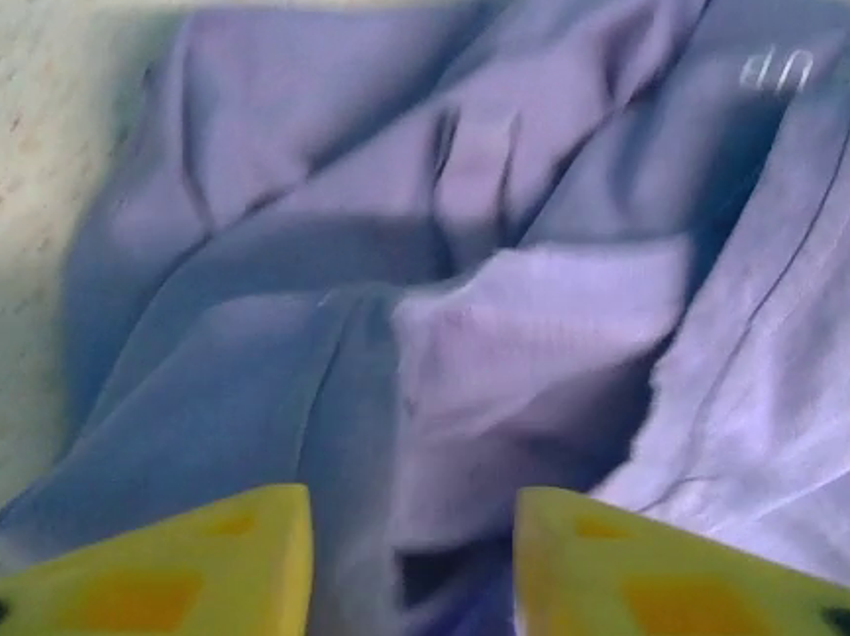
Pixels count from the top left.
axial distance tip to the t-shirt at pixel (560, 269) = 82 mm.
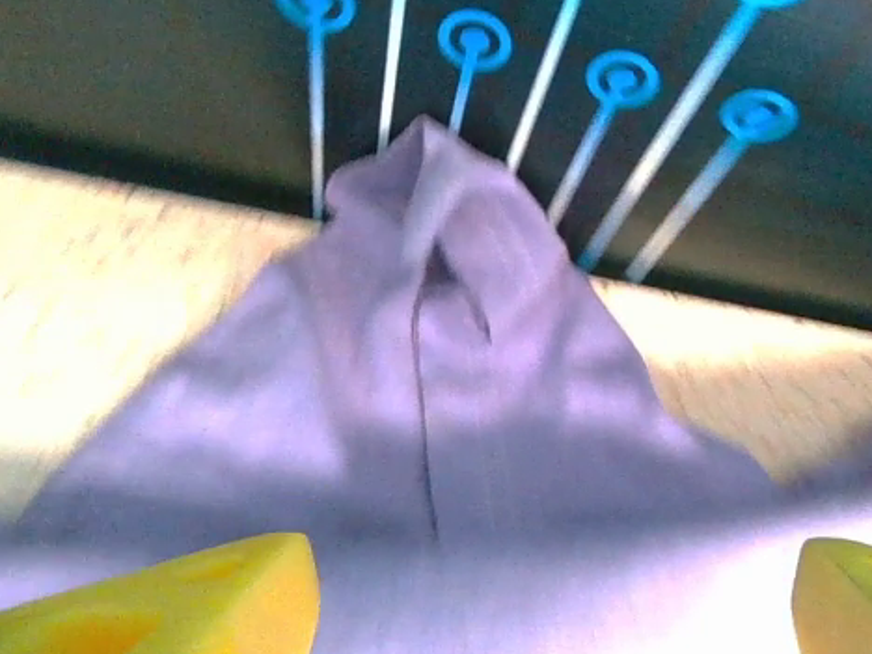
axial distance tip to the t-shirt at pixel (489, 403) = 119 mm.
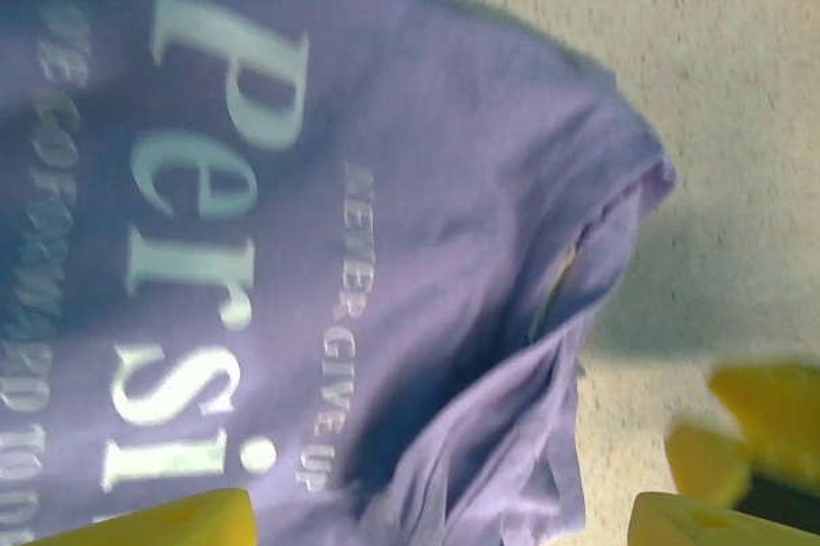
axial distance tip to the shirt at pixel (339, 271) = 89 mm.
